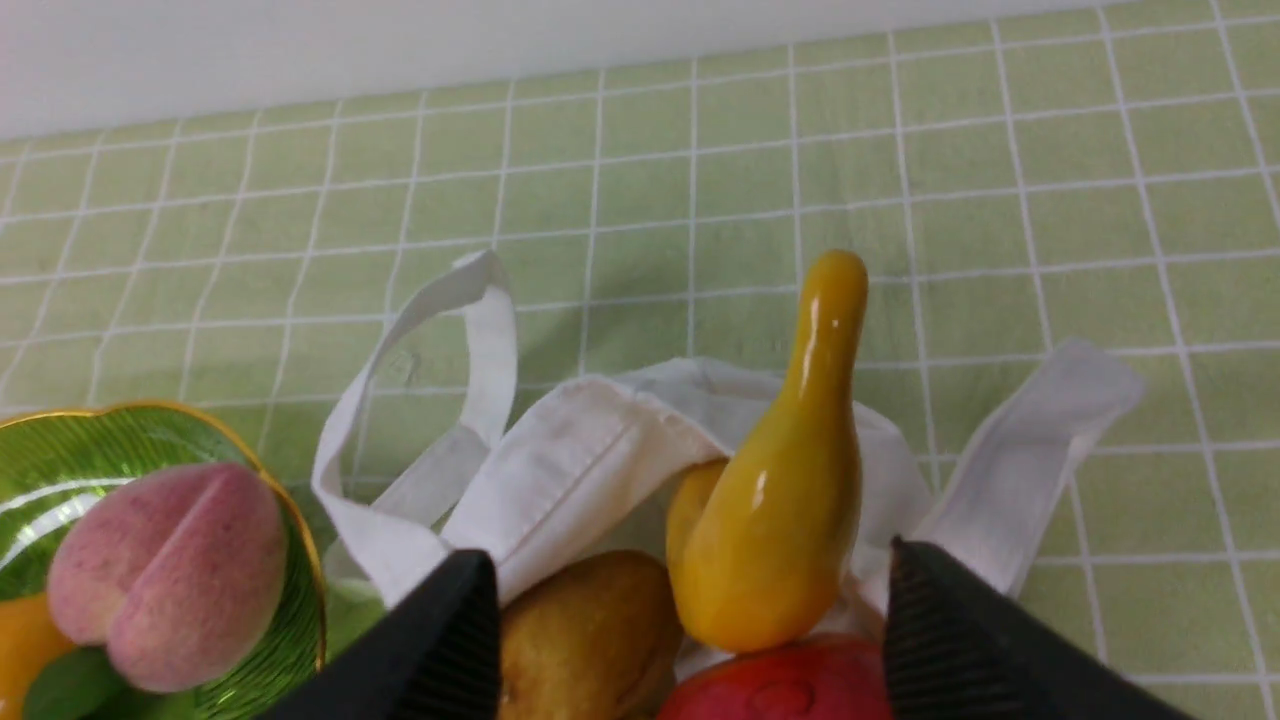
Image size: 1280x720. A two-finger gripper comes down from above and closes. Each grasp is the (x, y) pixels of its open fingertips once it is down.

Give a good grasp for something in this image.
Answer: [[946, 417], [1107, 509]]

